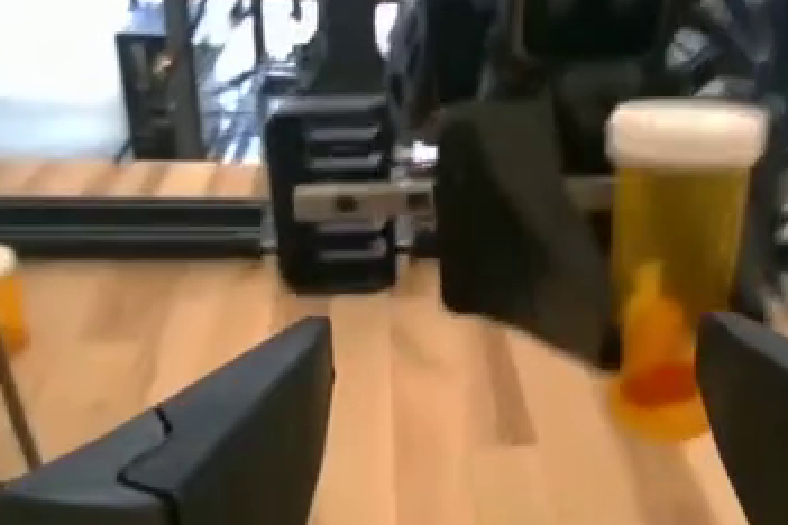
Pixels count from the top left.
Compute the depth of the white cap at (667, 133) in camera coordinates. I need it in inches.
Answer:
4.8 in
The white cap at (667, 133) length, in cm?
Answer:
2.6 cm
